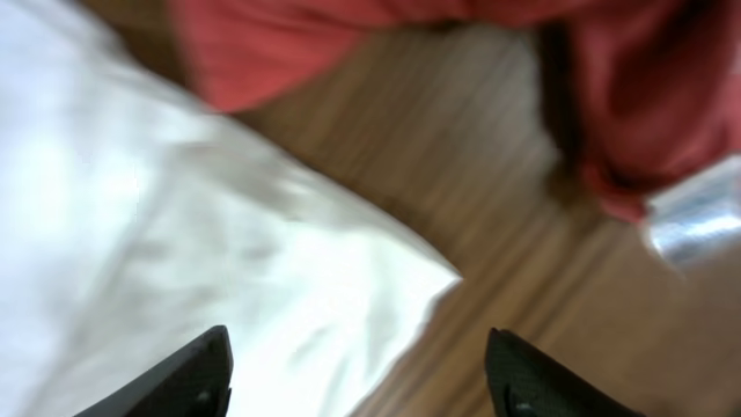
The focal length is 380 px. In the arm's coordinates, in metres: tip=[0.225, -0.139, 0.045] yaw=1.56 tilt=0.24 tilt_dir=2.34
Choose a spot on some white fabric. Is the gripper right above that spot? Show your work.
White fabric: at (176, 233)
Spot straight below the gripper: (343, 258)
Error right in the image ~ -0.061 m
Error up in the image ~ 0.013 m
Image right, in the arm's axes = (cos(yaw), sin(yaw)) = (cos(1.56), sin(1.56)) = (0.011, 1.000)
Image up, in the arm's axes = (-sin(yaw), cos(yaw)) = (-1.000, 0.011)
Move = error right * image right + error up * image up = -0.061 * (0.011, 1.000) + 0.013 * (-1.000, 0.011) = (-0.014, -0.061) m
Goal = tip + move = (0.225, -0.139) + (-0.014, -0.061) = (0.211, -0.200) m
Length of the move = sqrt((-0.014)**2 + (-0.061)**2) = 0.063 m
Lined up (within 0.02 m)? 0.063 >= 0.02, so no
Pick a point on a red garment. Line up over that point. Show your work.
Red garment: at (654, 46)
Spot straight below the gripper: (343, 258)
Error right in the image ~ 0.103 m
Error up in the image ~ 0.078 m
Image right, in the arm's axes = (cos(yaw), sin(yaw)) = (cos(1.56), sin(1.56)) = (0.011, 1.000)
Image up, in the arm's axes = (-sin(yaw), cos(yaw)) = (-1.000, 0.011)
Move = error right * image right + error up * image up = 0.103 * (0.011, 1.000) + 0.078 * (-1.000, 0.011) = (-0.077, 0.104) m
Goal = tip + move = (0.225, -0.139) + (-0.077, 0.104) = (0.148, -0.035) m
Length of the move = sqrt((-0.077)**2 + 0.104**2) = 0.129 m
Already lined up (within 0.02 m)? 0.129 >= 0.02, so no
